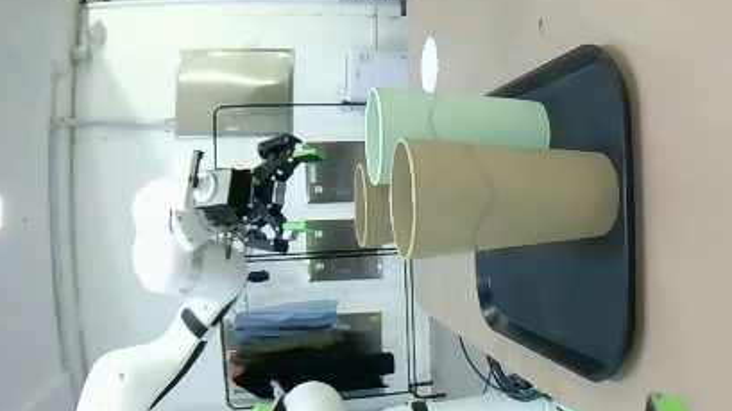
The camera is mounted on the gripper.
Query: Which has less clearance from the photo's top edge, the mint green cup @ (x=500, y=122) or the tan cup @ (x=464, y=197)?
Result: The mint green cup.
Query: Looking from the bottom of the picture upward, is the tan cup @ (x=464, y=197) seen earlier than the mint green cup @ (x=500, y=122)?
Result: Yes.
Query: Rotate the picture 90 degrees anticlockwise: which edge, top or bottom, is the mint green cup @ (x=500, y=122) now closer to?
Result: Top.
